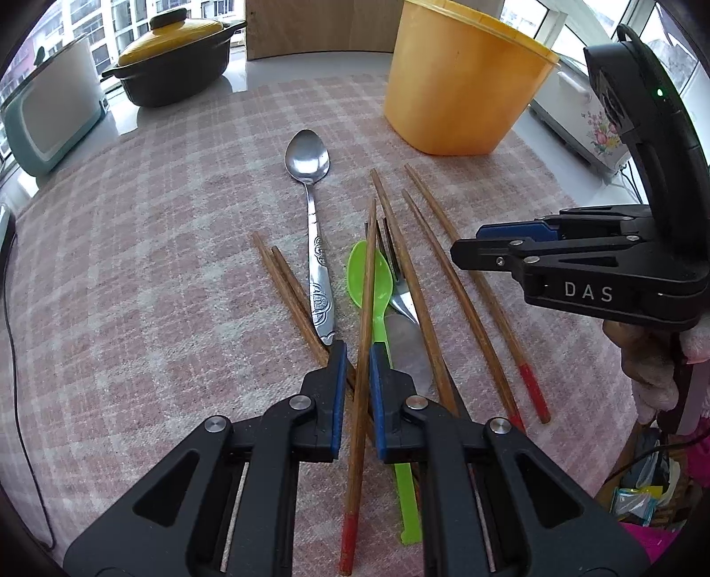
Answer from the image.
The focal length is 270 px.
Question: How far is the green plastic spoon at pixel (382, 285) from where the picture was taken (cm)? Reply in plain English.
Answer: Roughly 15.4 cm.

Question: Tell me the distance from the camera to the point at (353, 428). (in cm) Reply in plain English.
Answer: It's roughly 11.5 cm from the lens.

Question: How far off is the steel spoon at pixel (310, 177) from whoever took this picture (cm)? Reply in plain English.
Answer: The depth is 18.6 cm.

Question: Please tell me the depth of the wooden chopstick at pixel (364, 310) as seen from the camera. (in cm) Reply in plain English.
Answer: I'd estimate 14.0 cm.

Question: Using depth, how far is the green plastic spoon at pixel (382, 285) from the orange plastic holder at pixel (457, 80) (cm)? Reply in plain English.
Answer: About 16.1 cm apart.

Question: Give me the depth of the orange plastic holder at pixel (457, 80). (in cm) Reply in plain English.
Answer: 15.1 cm.

